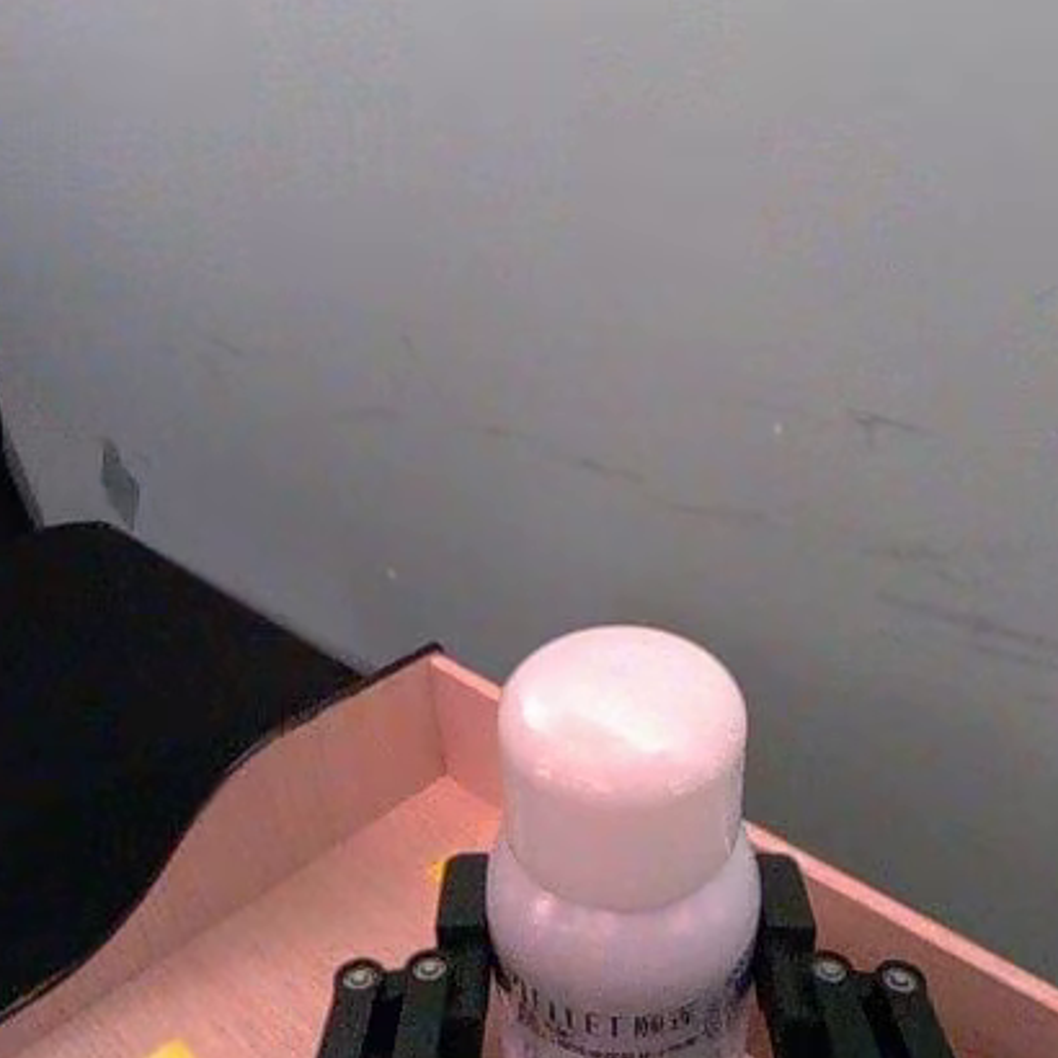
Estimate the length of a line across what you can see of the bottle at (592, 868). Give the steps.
Actual size: about 3.8 cm
Endpoints: (489, 868), (754, 868)
Apparent size = 754 - 489 = 265 px
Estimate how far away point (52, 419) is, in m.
0.817
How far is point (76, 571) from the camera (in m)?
0.743
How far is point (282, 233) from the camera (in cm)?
48.6
